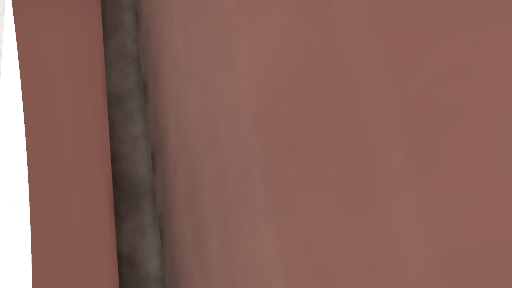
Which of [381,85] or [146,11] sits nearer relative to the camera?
[381,85]

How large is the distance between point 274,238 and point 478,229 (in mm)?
254

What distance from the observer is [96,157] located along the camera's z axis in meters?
0.10

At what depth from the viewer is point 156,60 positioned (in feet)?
4.21

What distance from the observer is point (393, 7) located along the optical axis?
225 mm

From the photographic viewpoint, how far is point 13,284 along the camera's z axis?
17.84 inches

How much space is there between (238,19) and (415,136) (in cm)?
31.8

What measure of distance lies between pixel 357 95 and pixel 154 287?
1.34m

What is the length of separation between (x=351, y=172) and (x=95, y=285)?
23.1 centimetres

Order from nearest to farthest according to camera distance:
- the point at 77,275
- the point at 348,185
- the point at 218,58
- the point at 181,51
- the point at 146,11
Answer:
the point at 77,275 → the point at 348,185 → the point at 218,58 → the point at 181,51 → the point at 146,11

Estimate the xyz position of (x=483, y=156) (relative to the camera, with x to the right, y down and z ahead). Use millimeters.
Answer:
(95, 5, 177)

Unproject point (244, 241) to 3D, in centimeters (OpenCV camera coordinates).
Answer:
(-1.4, 11.9, 51.6)

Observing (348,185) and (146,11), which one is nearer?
(348,185)

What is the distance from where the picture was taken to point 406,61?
0.716ft

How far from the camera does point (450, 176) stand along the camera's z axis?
19.5 centimetres

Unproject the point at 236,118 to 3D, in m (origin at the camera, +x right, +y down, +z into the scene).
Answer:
(-0.024, -0.031, 0.516)

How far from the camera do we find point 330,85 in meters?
0.29

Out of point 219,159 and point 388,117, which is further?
point 219,159

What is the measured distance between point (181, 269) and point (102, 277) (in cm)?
101.7

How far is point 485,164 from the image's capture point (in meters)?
0.18

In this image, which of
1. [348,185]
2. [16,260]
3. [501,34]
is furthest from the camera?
[16,260]

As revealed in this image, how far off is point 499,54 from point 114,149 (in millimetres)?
1599

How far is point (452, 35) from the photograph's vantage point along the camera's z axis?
0.618 ft
